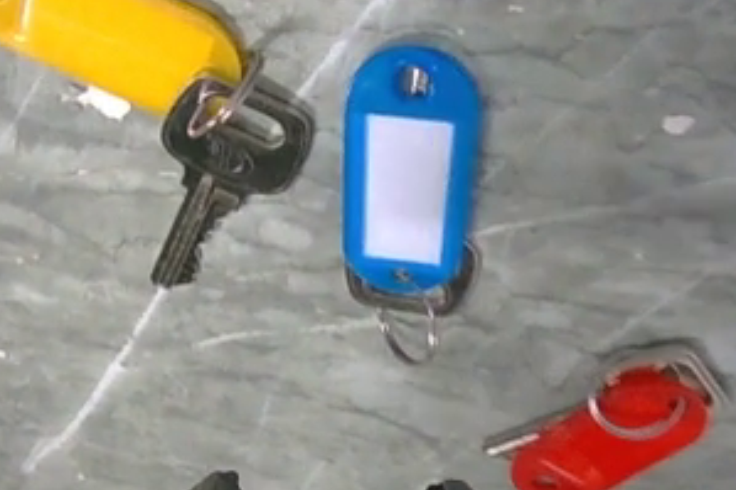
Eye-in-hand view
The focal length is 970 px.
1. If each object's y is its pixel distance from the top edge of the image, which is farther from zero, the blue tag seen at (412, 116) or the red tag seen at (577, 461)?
the red tag
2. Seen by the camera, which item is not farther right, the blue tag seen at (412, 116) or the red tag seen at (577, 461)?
the blue tag
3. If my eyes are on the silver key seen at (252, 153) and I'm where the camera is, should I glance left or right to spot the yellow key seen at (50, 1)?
left
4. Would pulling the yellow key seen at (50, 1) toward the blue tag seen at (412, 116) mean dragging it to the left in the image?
no
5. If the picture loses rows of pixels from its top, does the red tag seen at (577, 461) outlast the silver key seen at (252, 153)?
yes
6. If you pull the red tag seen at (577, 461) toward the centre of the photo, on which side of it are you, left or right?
left
